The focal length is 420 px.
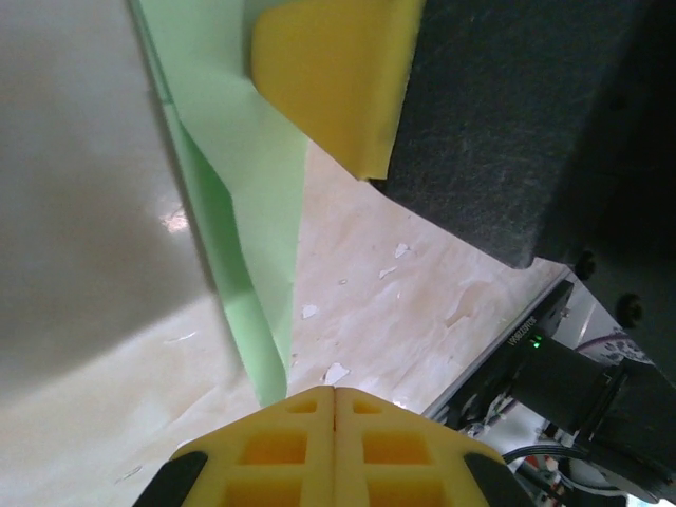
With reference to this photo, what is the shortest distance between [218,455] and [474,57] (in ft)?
0.24

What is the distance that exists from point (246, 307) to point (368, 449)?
0.190ft

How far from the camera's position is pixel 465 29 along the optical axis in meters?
0.06

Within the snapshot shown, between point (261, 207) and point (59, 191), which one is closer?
point (59, 191)

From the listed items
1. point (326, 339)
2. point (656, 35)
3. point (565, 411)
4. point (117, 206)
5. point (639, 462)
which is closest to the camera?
point (656, 35)

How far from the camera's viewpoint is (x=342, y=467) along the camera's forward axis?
2.40 inches

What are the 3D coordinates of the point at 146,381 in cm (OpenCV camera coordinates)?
(-4.7, 3.2, 10.4)

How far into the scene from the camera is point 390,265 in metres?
0.16

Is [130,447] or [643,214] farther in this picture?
[130,447]

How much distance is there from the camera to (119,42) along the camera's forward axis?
0.233ft

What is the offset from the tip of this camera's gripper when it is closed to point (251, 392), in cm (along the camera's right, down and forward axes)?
(-2.7, 1.0, 4.2)

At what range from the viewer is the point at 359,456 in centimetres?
6.4

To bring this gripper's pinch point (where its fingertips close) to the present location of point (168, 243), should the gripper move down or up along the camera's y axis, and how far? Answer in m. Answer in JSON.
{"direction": "up", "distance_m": 0.037}

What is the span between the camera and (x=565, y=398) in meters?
0.32

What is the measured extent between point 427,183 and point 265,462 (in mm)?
57

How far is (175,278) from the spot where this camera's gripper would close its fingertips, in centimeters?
4.8

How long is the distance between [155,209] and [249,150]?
2.6 cm

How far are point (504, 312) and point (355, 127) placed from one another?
0.891 ft

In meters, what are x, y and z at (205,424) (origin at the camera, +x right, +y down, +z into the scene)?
(-0.038, 0.051, 0.127)

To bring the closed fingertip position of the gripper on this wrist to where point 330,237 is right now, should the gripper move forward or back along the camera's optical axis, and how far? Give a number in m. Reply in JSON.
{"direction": "forward", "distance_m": 0.038}

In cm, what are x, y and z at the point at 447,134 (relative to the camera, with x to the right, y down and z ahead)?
(1.9, -2.0, 6.8)

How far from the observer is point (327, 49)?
0.07m

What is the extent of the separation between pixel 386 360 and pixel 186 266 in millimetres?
125

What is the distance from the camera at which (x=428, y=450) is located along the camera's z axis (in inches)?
2.64

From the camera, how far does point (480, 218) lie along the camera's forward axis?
0.07 meters

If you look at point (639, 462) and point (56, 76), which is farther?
point (639, 462)

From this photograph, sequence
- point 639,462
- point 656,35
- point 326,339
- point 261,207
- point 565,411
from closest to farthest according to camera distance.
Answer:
point 656,35
point 261,207
point 326,339
point 639,462
point 565,411
